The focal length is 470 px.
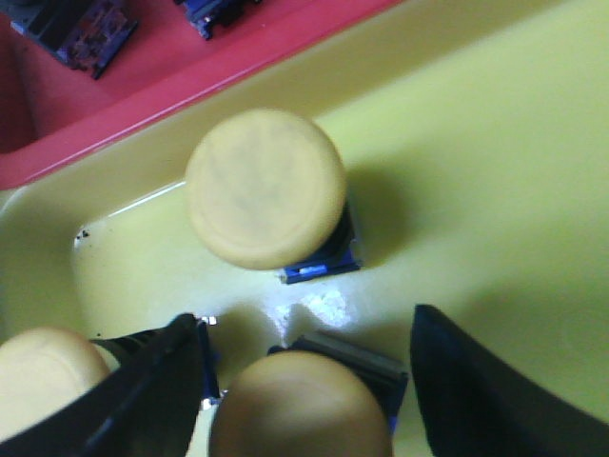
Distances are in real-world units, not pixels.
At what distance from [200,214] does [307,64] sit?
3.24 inches

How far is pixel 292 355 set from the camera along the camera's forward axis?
10.1 cm

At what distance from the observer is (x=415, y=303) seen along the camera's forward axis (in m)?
0.168

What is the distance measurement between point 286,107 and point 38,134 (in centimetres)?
11.9

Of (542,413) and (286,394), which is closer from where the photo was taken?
(542,413)

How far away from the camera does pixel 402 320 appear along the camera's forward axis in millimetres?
168

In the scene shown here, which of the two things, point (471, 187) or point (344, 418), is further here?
point (471, 187)

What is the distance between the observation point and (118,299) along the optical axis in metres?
0.193

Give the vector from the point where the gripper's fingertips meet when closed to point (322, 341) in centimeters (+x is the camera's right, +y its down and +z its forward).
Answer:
(0.4, 1.1, 4.5)

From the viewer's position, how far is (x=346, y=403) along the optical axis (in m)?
0.095

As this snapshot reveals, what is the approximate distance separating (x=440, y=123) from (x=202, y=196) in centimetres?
10.7

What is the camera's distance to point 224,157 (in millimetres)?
109

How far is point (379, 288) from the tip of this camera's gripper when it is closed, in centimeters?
6.2

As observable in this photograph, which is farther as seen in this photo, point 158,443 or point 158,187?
point 158,187

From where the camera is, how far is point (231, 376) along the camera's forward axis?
0.584ft

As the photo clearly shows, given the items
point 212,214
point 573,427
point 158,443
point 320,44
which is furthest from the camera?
point 320,44

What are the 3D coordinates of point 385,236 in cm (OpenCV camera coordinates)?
(3.2, 0.7, 17.5)

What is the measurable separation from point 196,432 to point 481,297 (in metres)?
0.115

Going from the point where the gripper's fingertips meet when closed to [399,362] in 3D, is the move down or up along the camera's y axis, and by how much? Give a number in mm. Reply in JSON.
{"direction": "down", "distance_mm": 19}

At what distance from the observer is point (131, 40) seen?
0.696ft

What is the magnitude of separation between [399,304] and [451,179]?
50 mm

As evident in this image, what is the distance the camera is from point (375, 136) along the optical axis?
0.599ft

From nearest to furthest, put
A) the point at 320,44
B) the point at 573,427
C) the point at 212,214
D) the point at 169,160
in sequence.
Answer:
the point at 573,427, the point at 212,214, the point at 320,44, the point at 169,160

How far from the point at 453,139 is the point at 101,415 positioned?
0.148 metres

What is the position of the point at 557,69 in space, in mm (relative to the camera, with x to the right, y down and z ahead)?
(93, -54, 172)

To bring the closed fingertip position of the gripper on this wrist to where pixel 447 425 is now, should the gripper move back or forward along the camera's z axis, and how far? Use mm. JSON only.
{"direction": "back", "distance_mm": 24}

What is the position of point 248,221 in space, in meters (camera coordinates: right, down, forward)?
(-0.012, 0.001, 0.106)
